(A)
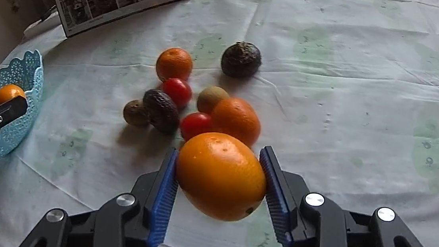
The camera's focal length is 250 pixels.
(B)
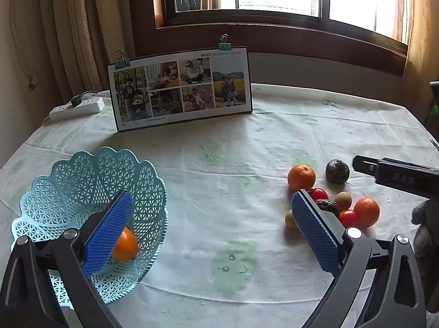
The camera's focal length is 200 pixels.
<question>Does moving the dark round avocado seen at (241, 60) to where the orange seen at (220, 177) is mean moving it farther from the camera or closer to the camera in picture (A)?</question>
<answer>closer</answer>
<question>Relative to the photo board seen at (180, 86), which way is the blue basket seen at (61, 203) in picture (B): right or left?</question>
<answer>left</answer>
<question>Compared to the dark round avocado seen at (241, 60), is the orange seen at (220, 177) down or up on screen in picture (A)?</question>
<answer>down</answer>
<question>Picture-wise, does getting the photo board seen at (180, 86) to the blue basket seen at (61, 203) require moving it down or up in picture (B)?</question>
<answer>down</answer>
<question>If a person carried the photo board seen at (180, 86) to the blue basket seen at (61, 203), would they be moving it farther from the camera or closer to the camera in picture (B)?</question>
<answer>closer</answer>
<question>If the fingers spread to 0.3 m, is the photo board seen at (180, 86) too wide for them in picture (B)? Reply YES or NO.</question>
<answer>NO</answer>
